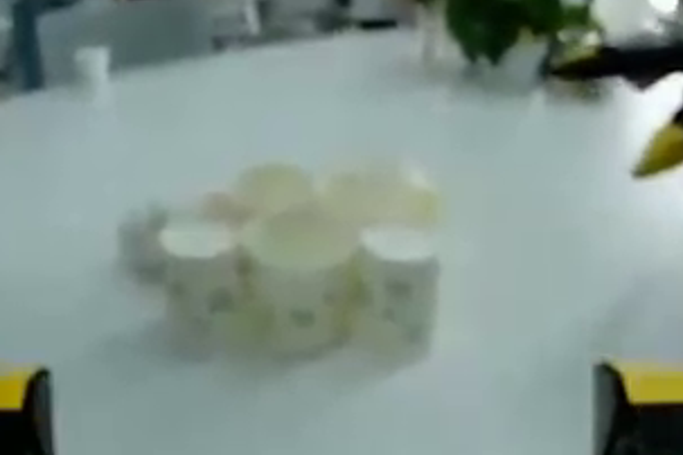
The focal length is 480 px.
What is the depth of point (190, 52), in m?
1.191
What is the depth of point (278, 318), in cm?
30.4
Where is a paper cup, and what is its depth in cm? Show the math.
Location: (400, 269)
Opposite edges: (360, 286), (435, 289)
Span in pixels = sqrt((435 - 360)**2 + (289 - 286)**2) = 75 px
True span ~ 4.7 cm
Depth = focal length * true span / span in pixels = 480 * 4.7 / 75 = 30.1 cm
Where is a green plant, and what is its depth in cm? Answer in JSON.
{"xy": [494, 7], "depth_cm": 83.6}
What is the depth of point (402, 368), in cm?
30.3
